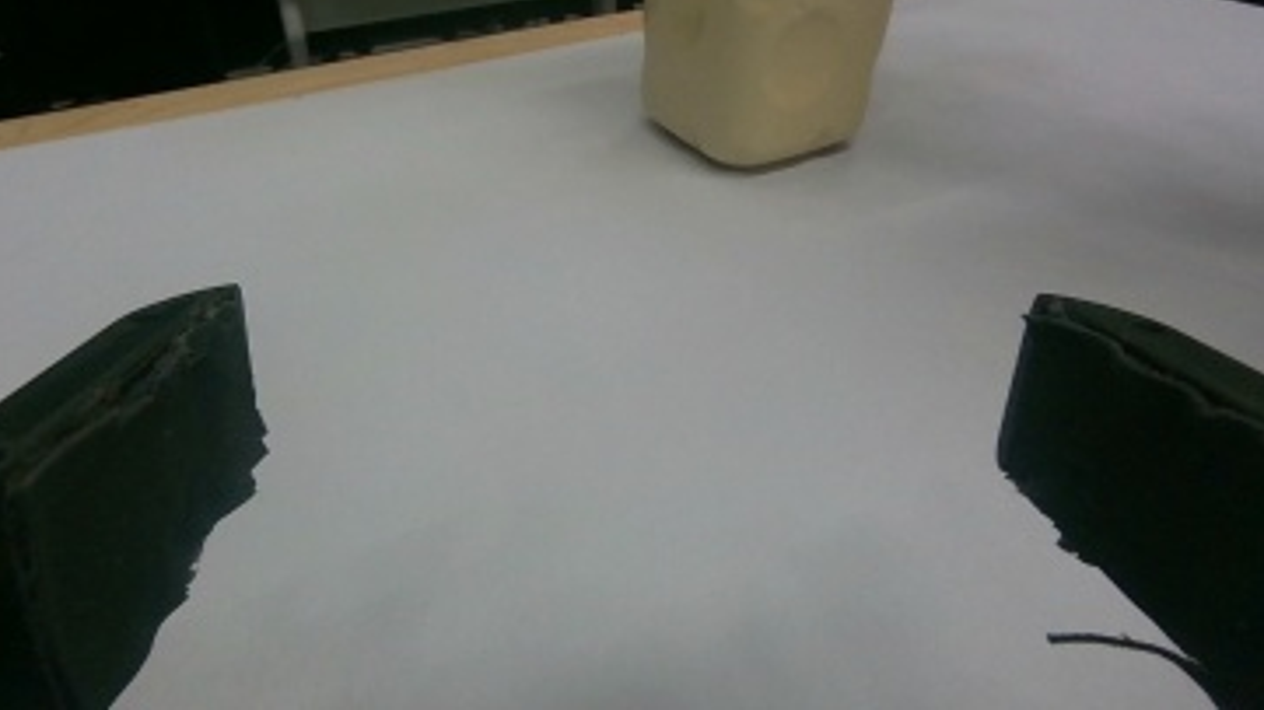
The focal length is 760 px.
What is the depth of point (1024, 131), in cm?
36.0
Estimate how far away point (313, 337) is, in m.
0.246
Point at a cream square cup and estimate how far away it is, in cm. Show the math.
Pixel: (775, 19)
Opposite edges: (644, 14), (889, 21)
Span in the image = √((889 - 644)² + (21 - 14)²) = 245 px
Real span ≈ 10.0 cm
Depth = focal length · real span / span in the image = 760 · 10.0 / 245 = 31.0 cm
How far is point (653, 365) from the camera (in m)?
0.234
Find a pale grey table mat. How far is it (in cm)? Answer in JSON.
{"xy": [516, 327], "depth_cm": 24.9}
